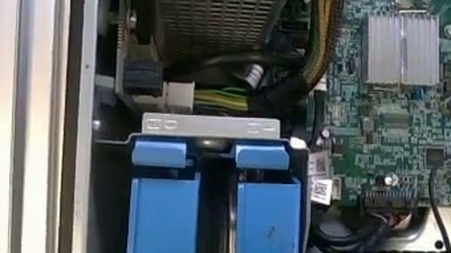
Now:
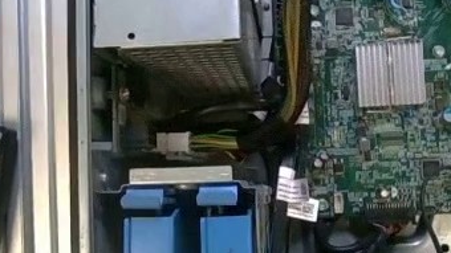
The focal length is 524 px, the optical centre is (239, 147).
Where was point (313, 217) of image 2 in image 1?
[326, 200]
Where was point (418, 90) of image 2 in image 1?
[431, 70]
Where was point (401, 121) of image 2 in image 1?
[407, 102]
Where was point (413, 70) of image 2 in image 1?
[426, 48]
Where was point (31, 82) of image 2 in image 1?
out of view
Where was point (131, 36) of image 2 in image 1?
out of view
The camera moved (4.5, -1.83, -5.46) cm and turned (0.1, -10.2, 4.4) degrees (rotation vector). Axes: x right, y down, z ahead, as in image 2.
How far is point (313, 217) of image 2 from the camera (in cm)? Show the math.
In image 1: (326, 200)
Lens distortion: small
With the camera's turn undone = (326, 200) rotated by (-0.1, 10.2, -4.4) degrees = (430, 193)
Disparity in x = 430 - 313 = 117 px
Pixels from centre = 430 - 239 = 191 px
Depth = (focal length * move right - pixels from centre * move ahead) / disparity = (524 * 4.5 - 191 * (-5.46)) / 117 = (2358 - (-1042.86)) / 117 = 3400.86 / 117 = 29.1 cm
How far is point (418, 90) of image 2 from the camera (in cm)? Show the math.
In image 1: (431, 70)
Lens distortion: small
With the camera's turn undone = (431, 70) rotated by (-0.1, 10.2, -4.4) degrees = (538, 45)
Disparity in x = 538 - 418 = 120 px
Pixels from centre = 538 - 239 = 299 px
Depth = (focal length * move right - pixels from centre * move ahead) / disparity = (524 * 4.5 - 299 * (-5.46)) / 120 = (2358 - (-1632.54)) / 120 = 3990.54 / 120 = 33.3 cm
